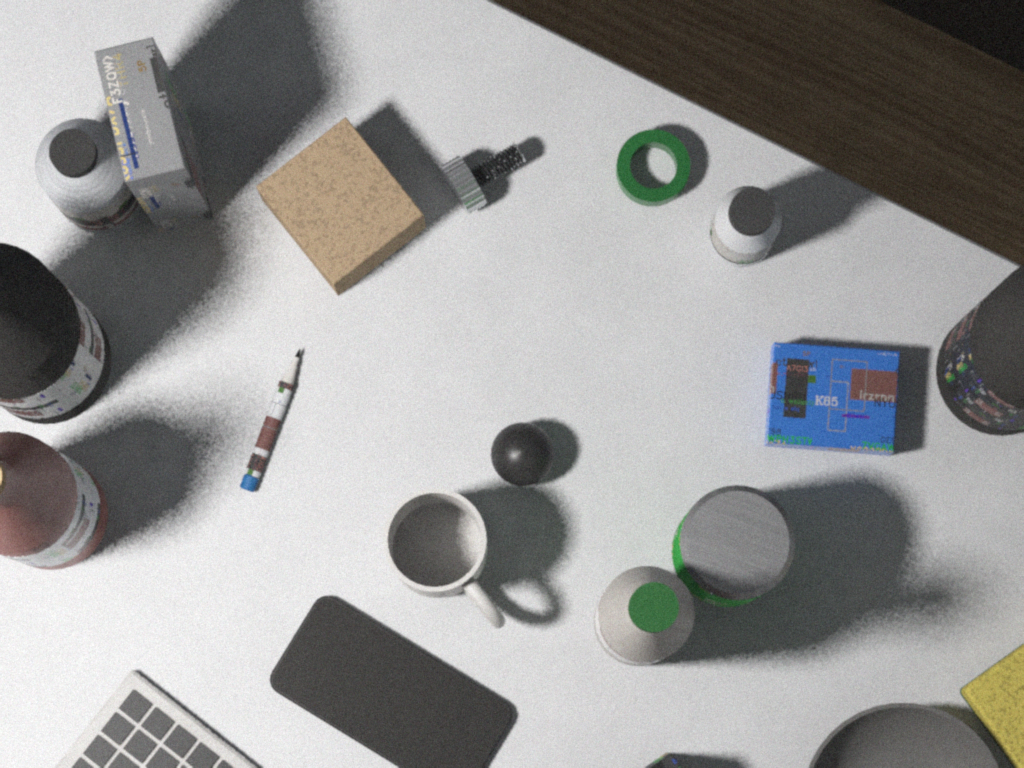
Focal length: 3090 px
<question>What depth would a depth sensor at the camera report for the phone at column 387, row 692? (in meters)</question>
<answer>about 2.07 m</answer>
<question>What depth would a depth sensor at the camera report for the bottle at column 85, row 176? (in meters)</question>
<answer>about 2.00 m</answer>
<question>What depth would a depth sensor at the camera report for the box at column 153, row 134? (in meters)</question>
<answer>about 1.93 m</answer>
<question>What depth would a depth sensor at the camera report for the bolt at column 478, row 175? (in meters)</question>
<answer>about 2.10 m</answer>
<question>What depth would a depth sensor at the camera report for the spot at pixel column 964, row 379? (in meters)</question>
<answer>about 2.00 m</answer>
